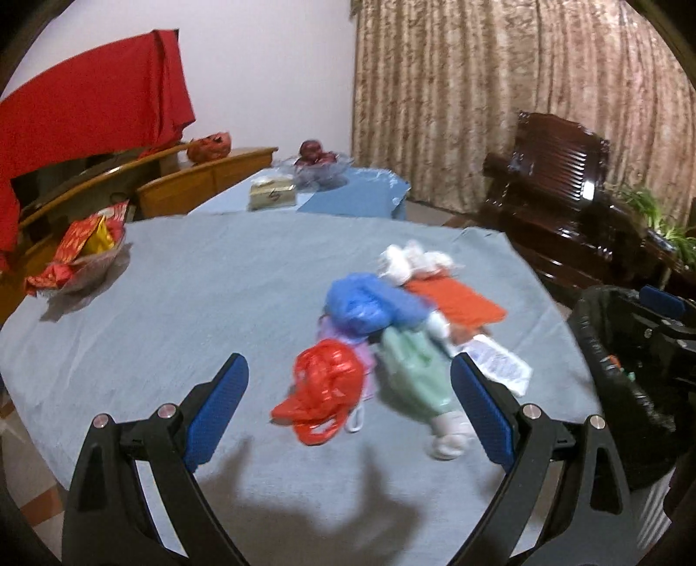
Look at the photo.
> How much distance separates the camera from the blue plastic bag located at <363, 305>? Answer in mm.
The depth of the blue plastic bag located at <363, 305> is 249 mm.
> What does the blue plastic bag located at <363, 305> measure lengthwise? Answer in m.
Tip to tip, the blue plastic bag located at <363, 305> measures about 0.090 m.
